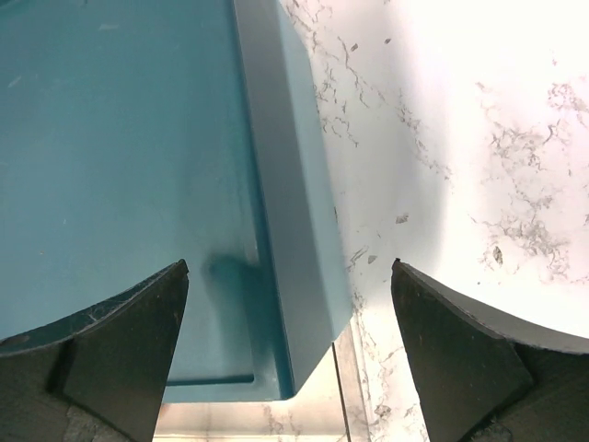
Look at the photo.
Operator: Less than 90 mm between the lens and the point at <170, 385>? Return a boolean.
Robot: False
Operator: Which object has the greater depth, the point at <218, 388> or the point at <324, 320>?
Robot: The point at <324, 320>.
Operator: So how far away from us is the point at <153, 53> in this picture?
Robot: 169 mm.
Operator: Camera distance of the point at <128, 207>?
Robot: 172 mm.
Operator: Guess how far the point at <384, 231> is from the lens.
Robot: 292 mm.
